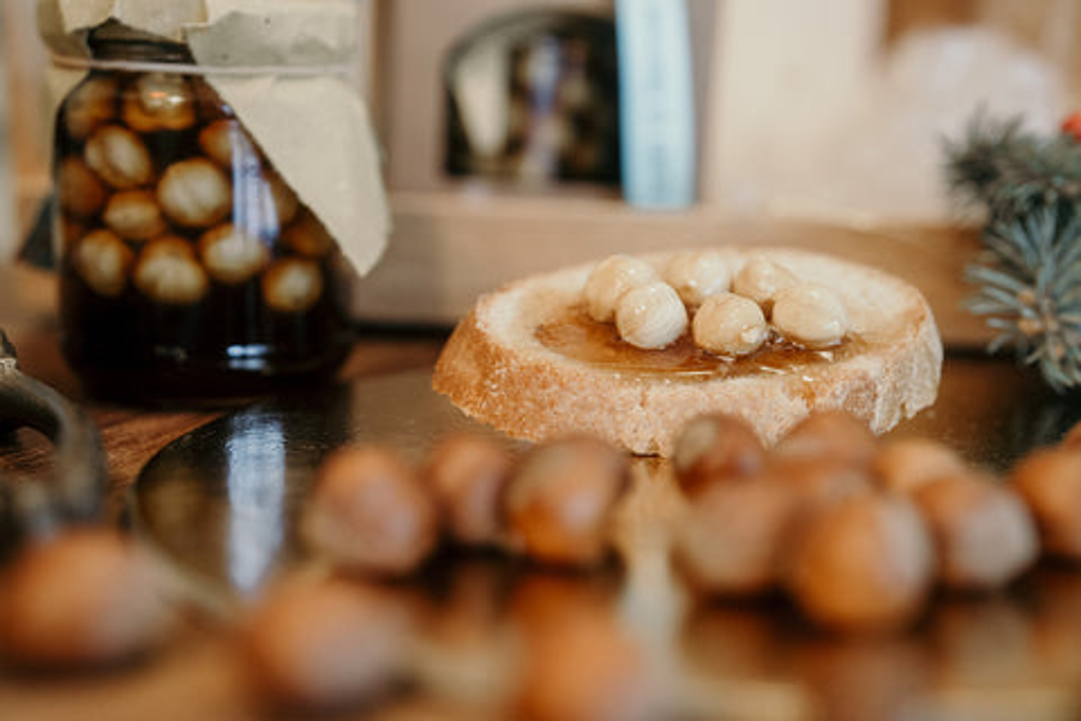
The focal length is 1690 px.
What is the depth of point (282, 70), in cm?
34.8
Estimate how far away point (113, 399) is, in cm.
36.6
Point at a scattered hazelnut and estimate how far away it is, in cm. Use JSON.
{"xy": [325, 645], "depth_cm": 23.6}
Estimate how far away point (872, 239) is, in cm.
42.1
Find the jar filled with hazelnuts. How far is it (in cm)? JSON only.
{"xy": [185, 239], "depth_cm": 34.5}
